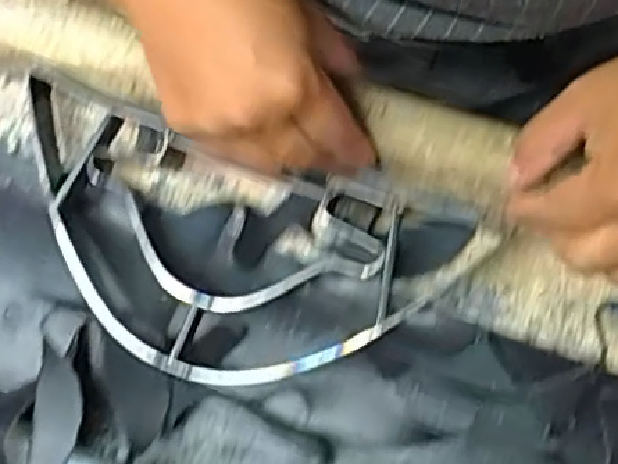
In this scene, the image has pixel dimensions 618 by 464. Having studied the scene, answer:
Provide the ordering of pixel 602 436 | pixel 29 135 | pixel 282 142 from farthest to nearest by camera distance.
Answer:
pixel 29 135, pixel 602 436, pixel 282 142

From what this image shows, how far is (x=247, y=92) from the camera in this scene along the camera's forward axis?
0.348 metres

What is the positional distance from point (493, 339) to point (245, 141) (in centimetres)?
16.4

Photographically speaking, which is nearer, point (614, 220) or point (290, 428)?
point (614, 220)

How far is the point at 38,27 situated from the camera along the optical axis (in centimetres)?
44.9

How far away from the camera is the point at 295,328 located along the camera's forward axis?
17.51 inches

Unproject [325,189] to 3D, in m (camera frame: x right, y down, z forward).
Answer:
(0.009, -0.023, 0.446)

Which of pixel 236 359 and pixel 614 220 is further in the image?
pixel 236 359

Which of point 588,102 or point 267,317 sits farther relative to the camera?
point 267,317

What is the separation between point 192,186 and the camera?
45.8 cm

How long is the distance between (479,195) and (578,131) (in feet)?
0.237

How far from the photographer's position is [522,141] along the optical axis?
37.8 centimetres

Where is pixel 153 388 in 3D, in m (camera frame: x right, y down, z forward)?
(-0.085, 0.086, 0.438)

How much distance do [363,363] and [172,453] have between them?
0.393 ft

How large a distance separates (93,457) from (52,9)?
24.4 cm

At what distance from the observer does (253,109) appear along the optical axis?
0.351 m

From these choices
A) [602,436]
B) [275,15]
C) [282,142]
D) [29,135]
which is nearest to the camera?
[275,15]

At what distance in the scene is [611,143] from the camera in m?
0.333

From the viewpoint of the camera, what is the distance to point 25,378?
0.472m

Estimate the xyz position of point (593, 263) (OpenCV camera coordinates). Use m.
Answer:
(0.128, 0.014, 0.362)

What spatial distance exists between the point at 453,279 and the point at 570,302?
2.39 inches

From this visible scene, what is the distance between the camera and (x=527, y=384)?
409 mm

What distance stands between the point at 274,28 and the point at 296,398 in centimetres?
20.5
